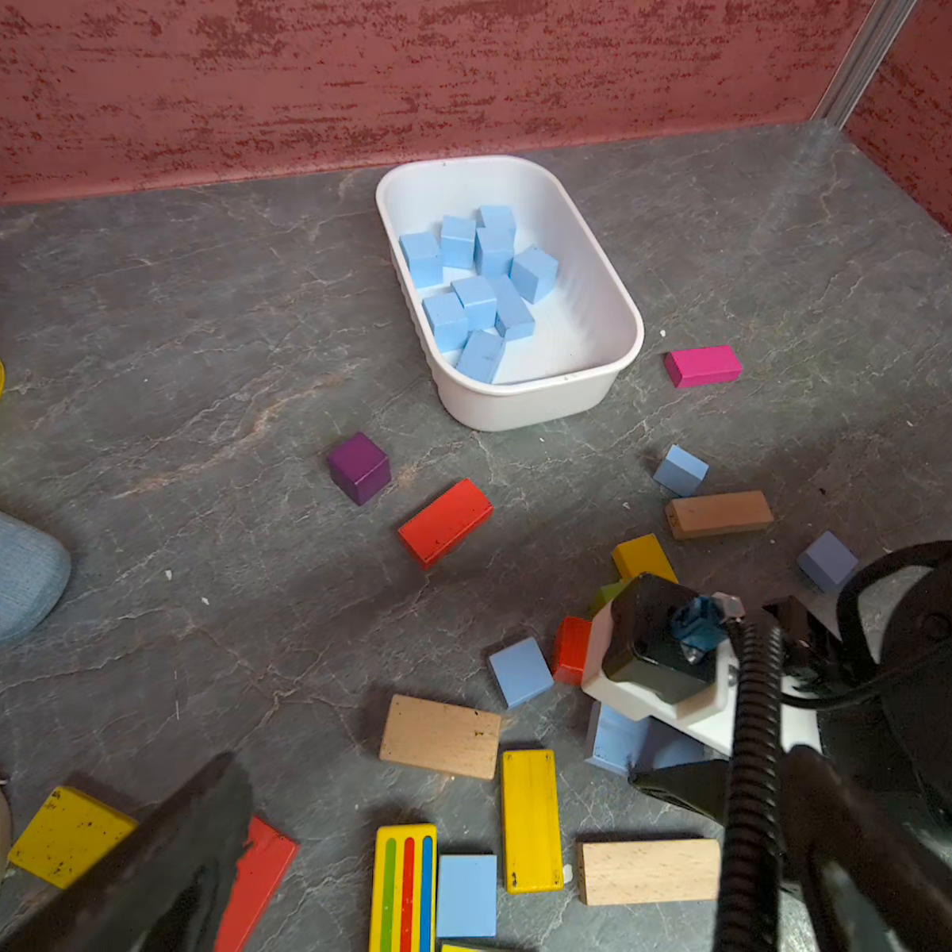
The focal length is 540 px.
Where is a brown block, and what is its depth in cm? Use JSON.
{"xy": [443, 738], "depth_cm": 27.8}
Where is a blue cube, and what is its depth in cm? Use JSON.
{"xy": [532, 272], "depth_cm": 46.6}
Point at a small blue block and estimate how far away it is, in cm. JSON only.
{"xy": [522, 672], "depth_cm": 31.4}
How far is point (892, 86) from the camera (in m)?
0.710
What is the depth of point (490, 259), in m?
0.475
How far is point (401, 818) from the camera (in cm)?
28.3
